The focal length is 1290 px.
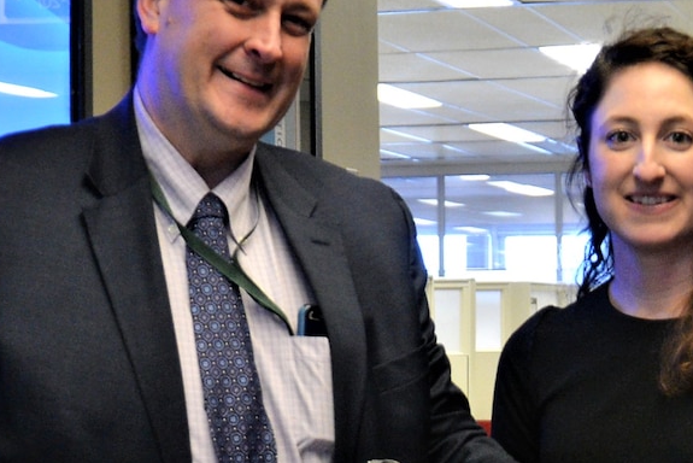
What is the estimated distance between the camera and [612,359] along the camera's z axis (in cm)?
148

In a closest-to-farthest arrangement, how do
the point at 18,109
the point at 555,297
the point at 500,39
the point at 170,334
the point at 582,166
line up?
the point at 170,334
the point at 582,166
the point at 18,109
the point at 555,297
the point at 500,39

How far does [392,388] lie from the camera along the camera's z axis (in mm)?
1199

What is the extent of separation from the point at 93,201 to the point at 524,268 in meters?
14.4

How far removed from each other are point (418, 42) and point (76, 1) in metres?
6.38

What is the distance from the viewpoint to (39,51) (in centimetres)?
209

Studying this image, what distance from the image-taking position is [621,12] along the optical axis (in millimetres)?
7186

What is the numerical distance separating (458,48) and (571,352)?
726 centimetres

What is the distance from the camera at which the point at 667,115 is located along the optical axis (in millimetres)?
1464

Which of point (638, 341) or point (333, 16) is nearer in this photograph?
point (638, 341)

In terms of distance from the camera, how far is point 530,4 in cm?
737

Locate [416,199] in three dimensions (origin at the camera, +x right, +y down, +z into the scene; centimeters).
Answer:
(82, -38, 1521)

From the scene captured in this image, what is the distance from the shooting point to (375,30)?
357 centimetres

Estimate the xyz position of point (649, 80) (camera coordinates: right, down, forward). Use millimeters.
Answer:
(352, -177, 1488)

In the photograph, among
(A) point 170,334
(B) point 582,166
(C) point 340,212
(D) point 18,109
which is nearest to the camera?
(A) point 170,334

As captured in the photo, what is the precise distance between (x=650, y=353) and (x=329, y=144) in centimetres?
189

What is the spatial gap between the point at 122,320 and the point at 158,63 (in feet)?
0.88

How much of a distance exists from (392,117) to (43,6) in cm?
958

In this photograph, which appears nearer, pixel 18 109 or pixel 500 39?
pixel 18 109

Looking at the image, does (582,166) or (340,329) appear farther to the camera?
(582,166)

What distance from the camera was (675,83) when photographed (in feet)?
4.88

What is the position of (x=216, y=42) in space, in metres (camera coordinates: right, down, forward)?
(-0.11, -0.17, 1.16)

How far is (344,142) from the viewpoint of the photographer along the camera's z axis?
3.35 meters
